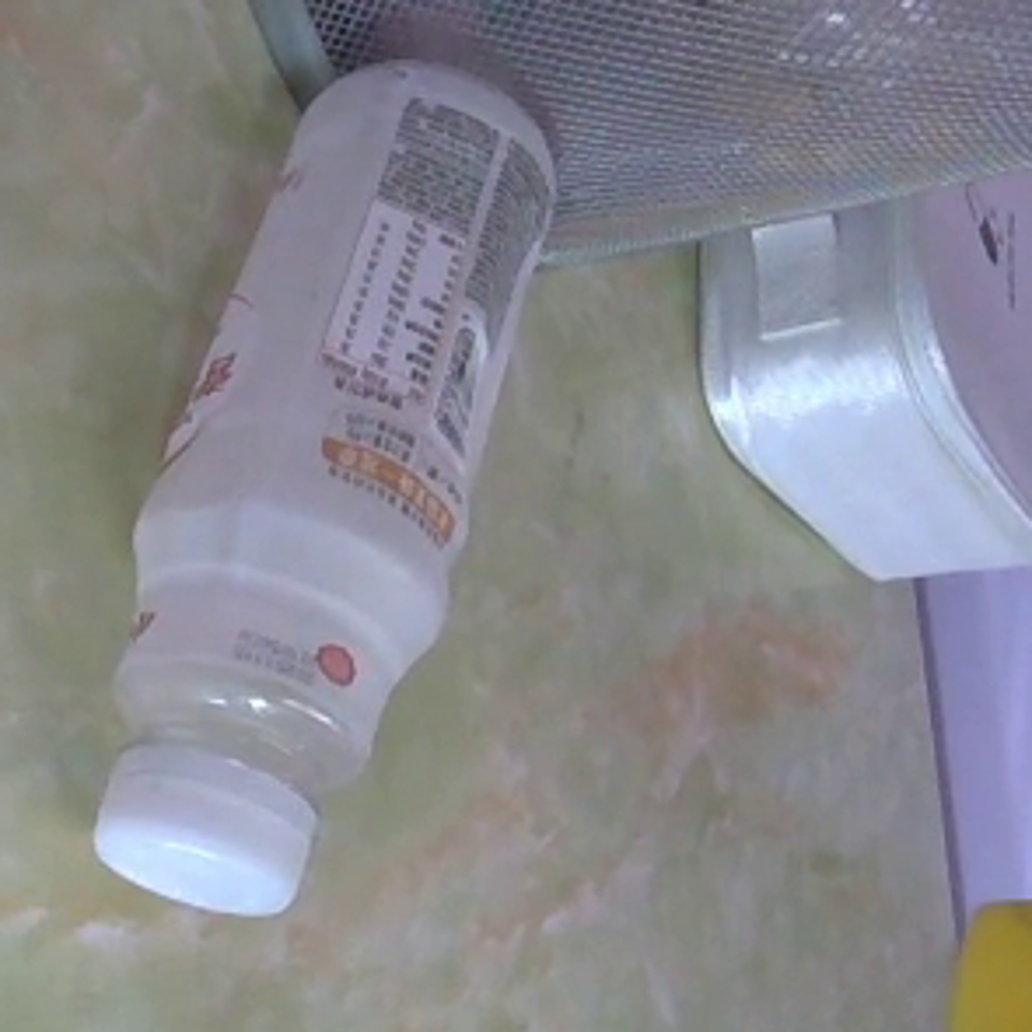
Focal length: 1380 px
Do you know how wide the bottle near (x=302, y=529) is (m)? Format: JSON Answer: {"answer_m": 0.064}
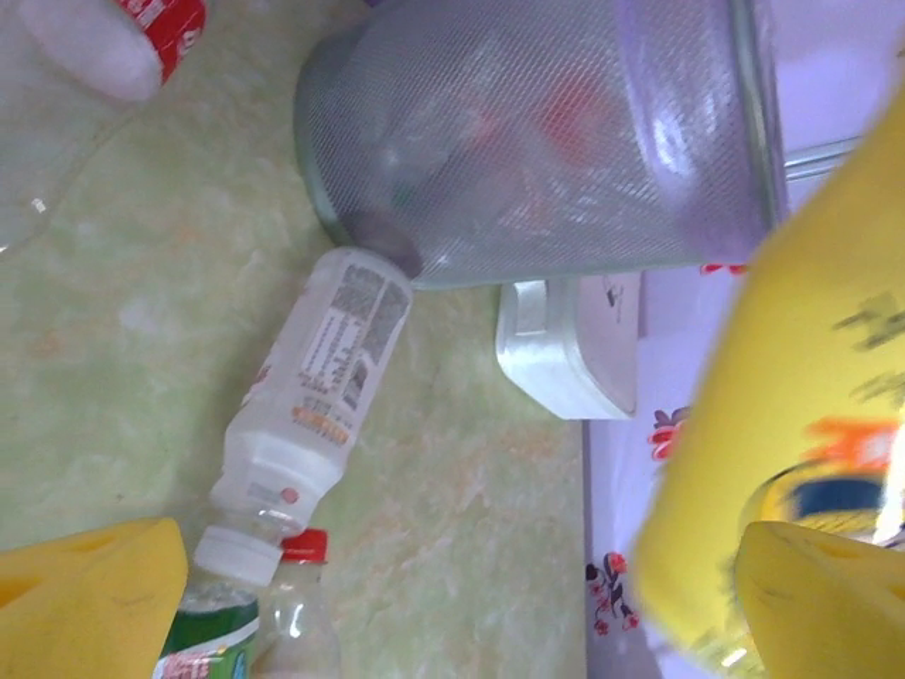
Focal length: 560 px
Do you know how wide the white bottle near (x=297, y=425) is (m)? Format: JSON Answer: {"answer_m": 0.063}
